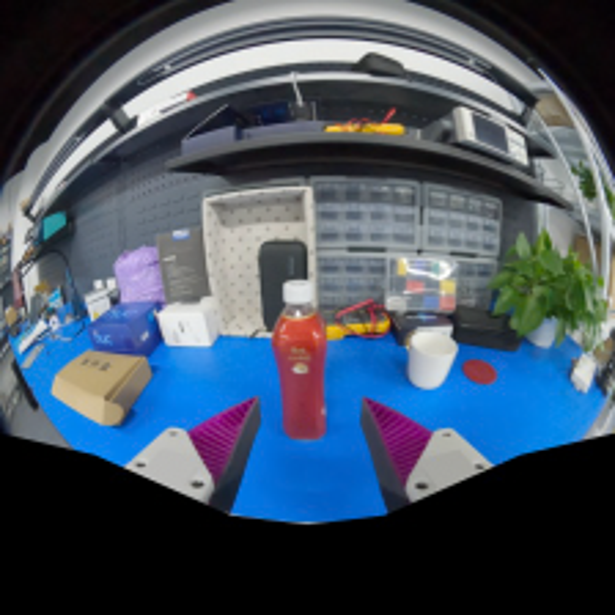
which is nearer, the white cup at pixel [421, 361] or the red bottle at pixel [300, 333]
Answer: red bottle
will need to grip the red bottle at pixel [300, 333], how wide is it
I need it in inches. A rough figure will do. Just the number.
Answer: 2
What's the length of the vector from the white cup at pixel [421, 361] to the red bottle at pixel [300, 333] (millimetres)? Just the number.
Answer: 232
